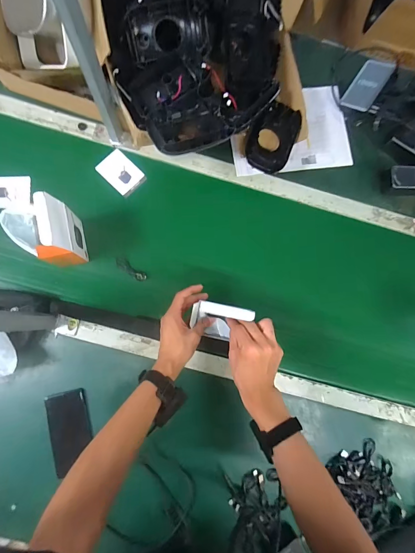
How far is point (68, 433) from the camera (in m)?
0.614
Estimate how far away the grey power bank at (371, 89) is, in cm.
74.0
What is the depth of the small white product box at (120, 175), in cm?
71.8
